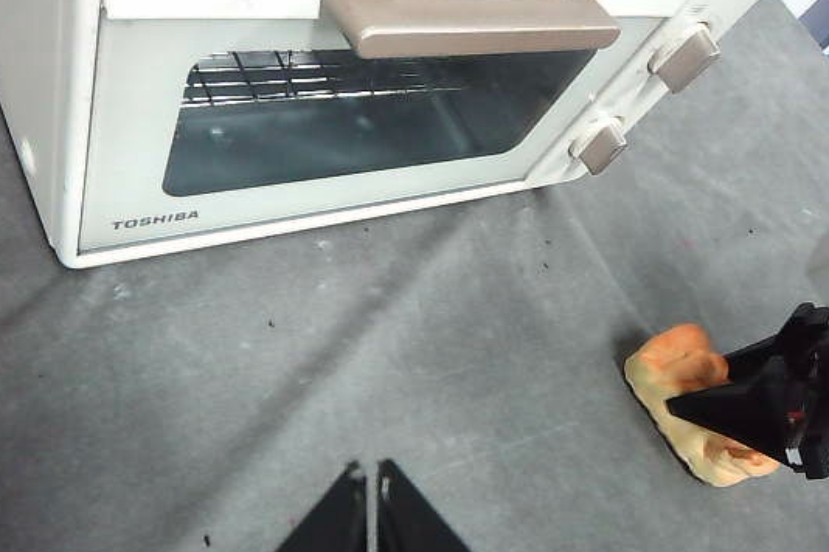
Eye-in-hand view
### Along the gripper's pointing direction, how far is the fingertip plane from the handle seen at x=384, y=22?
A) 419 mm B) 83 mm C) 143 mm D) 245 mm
C

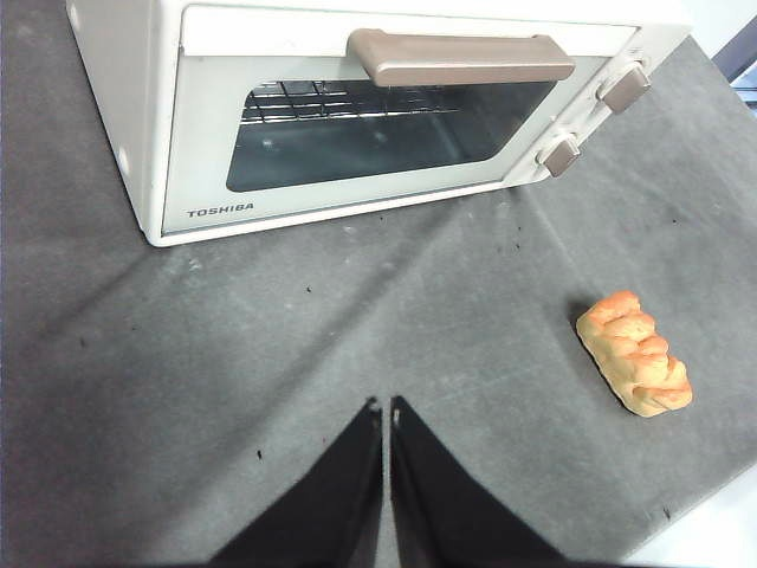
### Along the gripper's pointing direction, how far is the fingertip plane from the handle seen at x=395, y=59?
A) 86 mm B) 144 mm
B

